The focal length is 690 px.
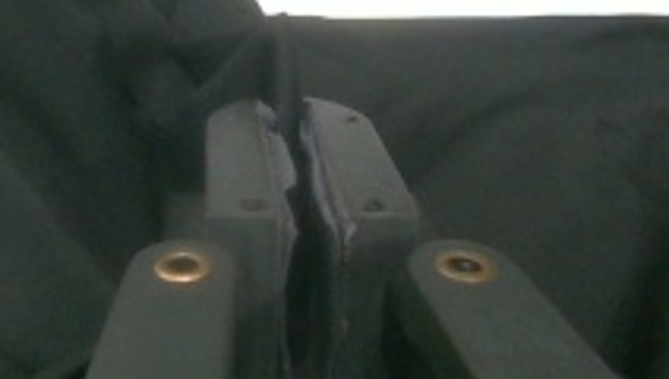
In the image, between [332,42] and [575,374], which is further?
[332,42]

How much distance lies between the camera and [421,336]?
0.072 meters

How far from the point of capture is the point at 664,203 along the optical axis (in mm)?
227

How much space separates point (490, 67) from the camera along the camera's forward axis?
0.793ft

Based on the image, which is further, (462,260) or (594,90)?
(594,90)

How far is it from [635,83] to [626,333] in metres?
0.097

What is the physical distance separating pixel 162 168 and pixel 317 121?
8.5 cm

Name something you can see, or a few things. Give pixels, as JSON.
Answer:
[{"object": "cloth", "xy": [279, 77]}]

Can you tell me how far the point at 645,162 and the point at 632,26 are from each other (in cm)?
6.2

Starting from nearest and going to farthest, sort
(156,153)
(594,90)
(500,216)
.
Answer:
(156,153)
(500,216)
(594,90)

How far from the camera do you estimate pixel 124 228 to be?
0.558 ft

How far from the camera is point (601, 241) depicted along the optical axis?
8.47 inches

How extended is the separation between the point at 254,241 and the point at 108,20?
123 mm

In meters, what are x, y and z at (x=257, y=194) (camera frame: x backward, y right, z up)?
(-0.084, -0.010, -0.001)

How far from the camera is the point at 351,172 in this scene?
9.0cm

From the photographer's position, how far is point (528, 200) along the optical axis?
0.217 metres

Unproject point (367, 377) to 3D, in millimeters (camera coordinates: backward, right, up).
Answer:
(-85, 3, -22)

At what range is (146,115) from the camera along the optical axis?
181 millimetres
